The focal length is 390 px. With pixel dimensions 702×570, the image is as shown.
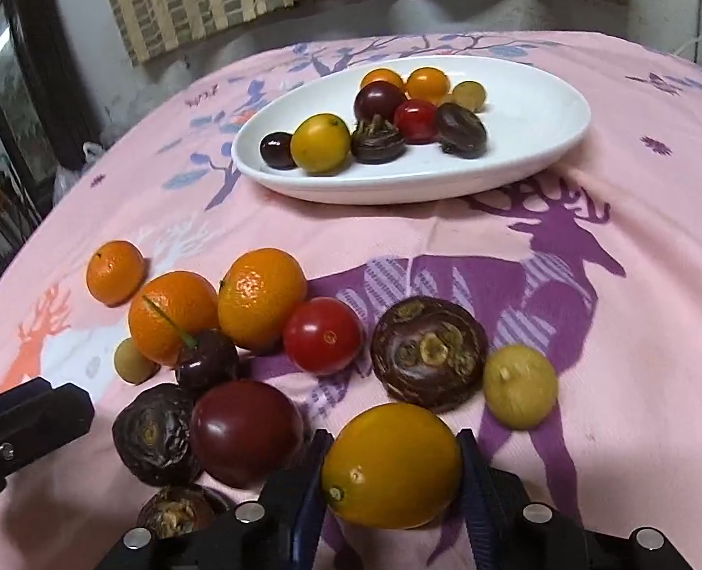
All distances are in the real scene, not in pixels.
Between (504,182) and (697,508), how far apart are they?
0.17m

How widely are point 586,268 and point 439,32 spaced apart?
3.160ft

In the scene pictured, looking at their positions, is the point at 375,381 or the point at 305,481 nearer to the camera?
the point at 305,481

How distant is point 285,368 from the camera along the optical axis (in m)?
0.15

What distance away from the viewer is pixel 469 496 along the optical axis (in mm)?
86

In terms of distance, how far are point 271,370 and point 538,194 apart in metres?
0.17

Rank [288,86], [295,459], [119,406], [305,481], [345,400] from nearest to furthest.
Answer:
[305,481]
[295,459]
[345,400]
[119,406]
[288,86]

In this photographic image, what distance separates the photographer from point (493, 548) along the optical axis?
61mm

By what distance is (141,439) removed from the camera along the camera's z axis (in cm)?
12.7

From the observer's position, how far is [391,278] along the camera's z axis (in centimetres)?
16.8

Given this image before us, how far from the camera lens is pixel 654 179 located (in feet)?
0.62

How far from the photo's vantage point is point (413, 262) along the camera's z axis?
16.9 cm

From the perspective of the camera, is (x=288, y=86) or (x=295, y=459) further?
(x=288, y=86)

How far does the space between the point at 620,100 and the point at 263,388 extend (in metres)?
0.38

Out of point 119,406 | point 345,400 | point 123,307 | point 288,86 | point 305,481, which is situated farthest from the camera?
point 288,86

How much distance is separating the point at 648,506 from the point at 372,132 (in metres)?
0.24

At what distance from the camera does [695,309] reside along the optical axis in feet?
0.40

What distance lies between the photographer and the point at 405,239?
18.0 centimetres

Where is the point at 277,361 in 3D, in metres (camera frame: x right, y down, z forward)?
(-0.031, 0.031, 0.156)

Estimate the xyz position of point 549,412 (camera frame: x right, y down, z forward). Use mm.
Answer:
(64, 40, 107)

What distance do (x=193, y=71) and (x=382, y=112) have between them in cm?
117.6

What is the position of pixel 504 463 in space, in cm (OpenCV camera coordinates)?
(5.0, 5.7, 10.9)

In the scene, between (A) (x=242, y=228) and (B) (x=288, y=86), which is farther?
(B) (x=288, y=86)
